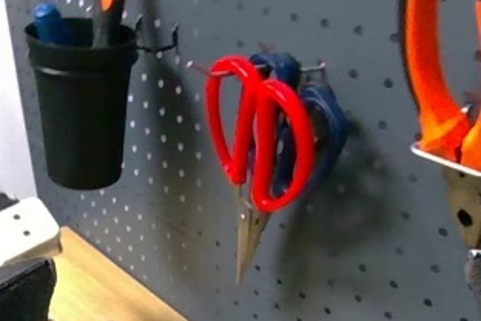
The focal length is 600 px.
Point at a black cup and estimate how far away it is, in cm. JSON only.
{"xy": [84, 82], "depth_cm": 42.5}
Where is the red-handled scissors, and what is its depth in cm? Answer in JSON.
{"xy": [269, 99], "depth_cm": 32.9}
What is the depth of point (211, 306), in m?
0.576
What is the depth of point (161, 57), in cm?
48.2
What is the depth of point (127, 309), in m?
0.601
